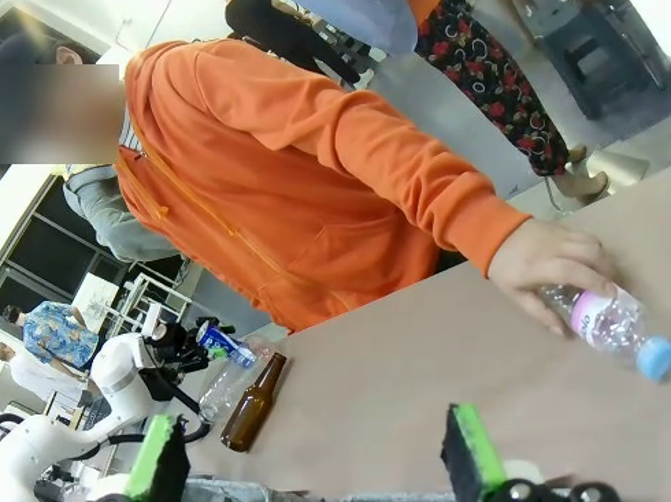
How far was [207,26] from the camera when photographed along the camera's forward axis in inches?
158.40

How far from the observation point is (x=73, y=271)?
5776mm

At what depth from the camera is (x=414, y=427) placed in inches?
21.37

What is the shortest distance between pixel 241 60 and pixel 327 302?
470 mm

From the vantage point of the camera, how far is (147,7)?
3.935 meters

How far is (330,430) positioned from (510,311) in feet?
1.031

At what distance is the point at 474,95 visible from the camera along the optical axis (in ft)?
4.480

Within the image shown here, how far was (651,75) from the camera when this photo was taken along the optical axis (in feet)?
4.866

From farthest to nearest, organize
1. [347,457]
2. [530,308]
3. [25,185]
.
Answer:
1. [25,185]
2. [347,457]
3. [530,308]

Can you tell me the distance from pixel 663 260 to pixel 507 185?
174.6 cm

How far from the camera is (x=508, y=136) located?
1445mm

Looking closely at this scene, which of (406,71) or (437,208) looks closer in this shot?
(437,208)

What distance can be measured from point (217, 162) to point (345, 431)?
44.9cm

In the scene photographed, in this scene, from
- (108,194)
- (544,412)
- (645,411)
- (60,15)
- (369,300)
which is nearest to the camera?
(645,411)

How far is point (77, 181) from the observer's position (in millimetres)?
1123

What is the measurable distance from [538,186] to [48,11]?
193.74 inches

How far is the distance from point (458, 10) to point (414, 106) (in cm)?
202.1

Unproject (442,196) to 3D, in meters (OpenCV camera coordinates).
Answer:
(0.111, -0.057, 0.500)

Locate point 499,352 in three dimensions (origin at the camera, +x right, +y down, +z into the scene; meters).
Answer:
(0.176, 0.106, 0.500)

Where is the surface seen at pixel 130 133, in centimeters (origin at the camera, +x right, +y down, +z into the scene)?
(-34.4, -20.4, 77.1)

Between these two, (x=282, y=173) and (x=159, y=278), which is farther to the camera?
(x=159, y=278)

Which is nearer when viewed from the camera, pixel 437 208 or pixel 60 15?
pixel 437 208

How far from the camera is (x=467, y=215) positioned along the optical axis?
49.3cm
